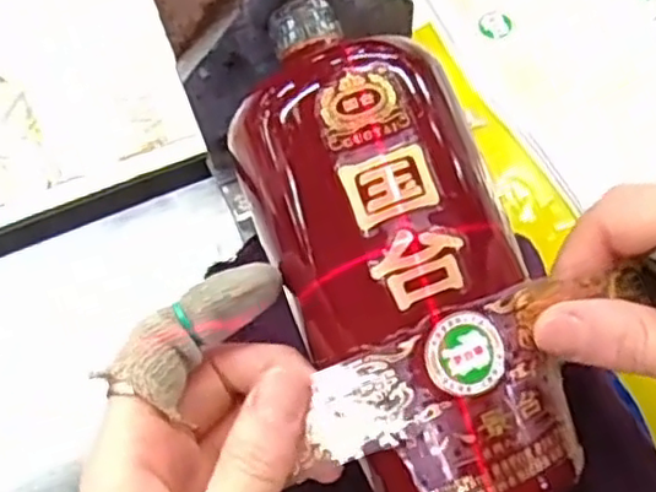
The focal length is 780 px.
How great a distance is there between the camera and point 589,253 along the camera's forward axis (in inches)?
10.14

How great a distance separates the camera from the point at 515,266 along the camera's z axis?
0.270m

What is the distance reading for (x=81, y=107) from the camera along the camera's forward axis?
1.325ft

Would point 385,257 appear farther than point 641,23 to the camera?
No

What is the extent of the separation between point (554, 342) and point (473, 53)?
0.201 m

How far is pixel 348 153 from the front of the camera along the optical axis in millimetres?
244

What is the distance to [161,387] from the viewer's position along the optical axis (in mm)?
244

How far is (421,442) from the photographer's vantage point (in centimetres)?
24.3

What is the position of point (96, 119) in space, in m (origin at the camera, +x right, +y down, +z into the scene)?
(-0.119, -0.065, 0.401)

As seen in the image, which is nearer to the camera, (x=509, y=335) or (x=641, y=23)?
(x=509, y=335)

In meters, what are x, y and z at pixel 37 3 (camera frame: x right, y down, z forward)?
(-0.157, -0.131, 0.423)

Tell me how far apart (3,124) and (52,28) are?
5.9cm

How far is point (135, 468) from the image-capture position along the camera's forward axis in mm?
229

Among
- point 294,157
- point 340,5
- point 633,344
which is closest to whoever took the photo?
point 633,344

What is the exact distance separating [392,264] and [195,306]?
0.066 m

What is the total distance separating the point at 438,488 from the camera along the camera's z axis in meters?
0.244

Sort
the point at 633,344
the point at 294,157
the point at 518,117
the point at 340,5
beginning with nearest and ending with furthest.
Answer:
the point at 633,344 → the point at 294,157 → the point at 340,5 → the point at 518,117

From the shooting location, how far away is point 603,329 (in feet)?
0.796

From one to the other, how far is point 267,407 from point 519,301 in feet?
0.284

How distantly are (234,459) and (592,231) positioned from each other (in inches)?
5.33

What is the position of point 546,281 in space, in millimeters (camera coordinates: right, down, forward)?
(71, 12, 256)

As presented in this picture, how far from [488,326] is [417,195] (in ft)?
0.152
